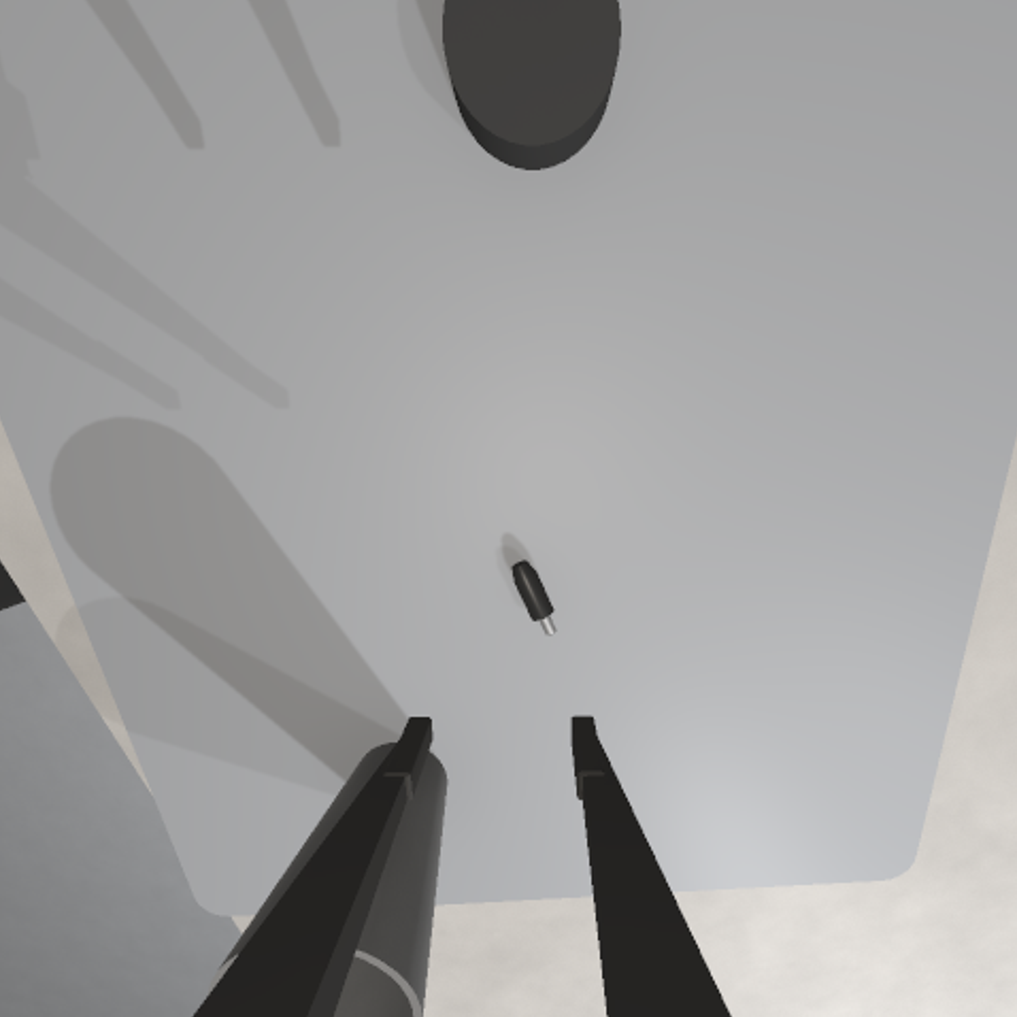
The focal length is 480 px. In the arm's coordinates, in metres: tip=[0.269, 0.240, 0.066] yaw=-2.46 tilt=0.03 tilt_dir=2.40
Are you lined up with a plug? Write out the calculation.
Plug: pixel (532, 594)
Going straight down, the gripper lands at: (517, 584)
Offset right in the picture ~ 0.007 m
Offset up in the picture ~ -0.001 m
Picture right, in the arm's axes = (cos(yaw), sin(yaw)) = (cos(-2.46), sin(-2.46)) = (-0.777, -0.630)
Picture up, in the arm's axes = (-sin(yaw), cos(yaw)) = (0.630, -0.777)
Move = offset right * picture right + offset up * picture up = 0.007 * (-0.777, -0.630) + (-0.001) * (0.630, -0.777) = (-0.006, -0.004) m
Target = tip + move = (0.269, 0.240) + (-0.006, -0.004) = (0.263, 0.236) m
Distance to move = sqrt((-0.006)**2 + (-0.004)**2) = 0.007 m
Lined up (within 0.02 m)? 0.007 < 0.02, so yes
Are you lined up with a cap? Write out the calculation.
Cap: pixel (532, 62)
Going straight down, the gripper lands at: (517, 584)
Offset right in the picture ~ 0.009 m
Offset up in the picture ~ 0.184 m
Picture right, in the arm's axes = (cos(yaw), sin(yaw)) = (cos(-2.46), sin(-2.46)) = (-0.777, -0.630)
Picture up, in the arm's axes = (-sin(yaw), cos(yaw)) = (0.630, -0.777)
Move = offset right * picture right + offset up * picture up = 0.009 * (-0.777, -0.630) + 0.184 * (0.630, -0.777) = (0.109, -0.149) m
Target = tip + move = (0.269, 0.240) + (0.109, -0.149) = (0.378, 0.091) m
Distance to move = sqrt(0.109**2 + (-0.149)**2) = 0.185 m
Lined up (within 0.02 m)? 0.185 >= 0.02, so no
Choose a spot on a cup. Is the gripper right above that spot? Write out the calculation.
Cup: pixel (388, 932)
Going straight down, the gripper lands at: (517, 584)
Offset right in the picture ~ -0.042 m
Offset up in the picture ~ -0.090 m
Picture right, in the arm's axes = (cos(yaw), sin(yaw)) = (cos(-2.46), sin(-2.46)) = (-0.777, -0.630)
Picture up, in the arm's axes = (-sin(yaw), cos(yaw)) = (0.630, -0.777)
Move = offset right * picture right + offset up * picture up = -0.042 * (-0.777, -0.630) + (-0.090) * (0.630, -0.777) = (-0.024, 0.096) m
Target = tip + move = (0.269, 0.240) + (-0.024, 0.096) = (0.245, 0.336) m
Distance to move = sqrt((-0.024)**2 + 0.096**2) = 0.099 m
Lined up (within 0.02 m)? 0.099 >= 0.02, so no
